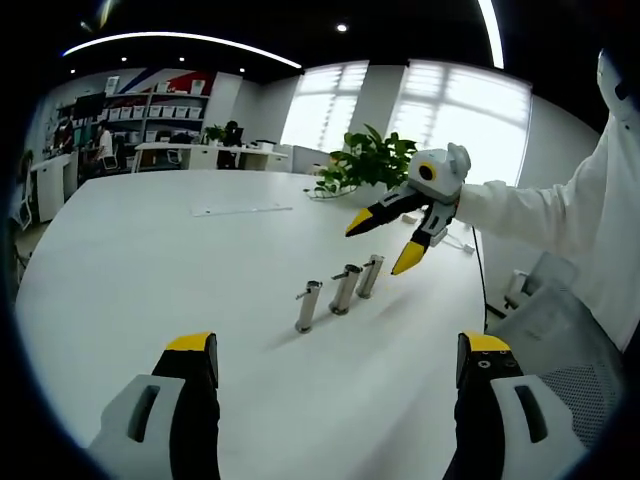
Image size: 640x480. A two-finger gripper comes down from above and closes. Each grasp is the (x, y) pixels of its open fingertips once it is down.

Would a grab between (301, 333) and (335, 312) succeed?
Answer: No

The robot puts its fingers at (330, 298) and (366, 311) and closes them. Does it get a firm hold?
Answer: No

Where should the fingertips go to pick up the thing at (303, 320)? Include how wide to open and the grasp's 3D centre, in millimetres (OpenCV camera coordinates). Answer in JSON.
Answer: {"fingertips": [[295, 293], [320, 321]], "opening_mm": 47, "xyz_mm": [-26, 67, 210]}

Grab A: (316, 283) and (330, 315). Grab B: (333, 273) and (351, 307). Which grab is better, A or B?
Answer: B

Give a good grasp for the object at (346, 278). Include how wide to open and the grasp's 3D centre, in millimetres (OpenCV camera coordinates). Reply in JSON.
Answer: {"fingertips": [[327, 281], [363, 296]], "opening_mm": 48, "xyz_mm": [16, 58, 255]}

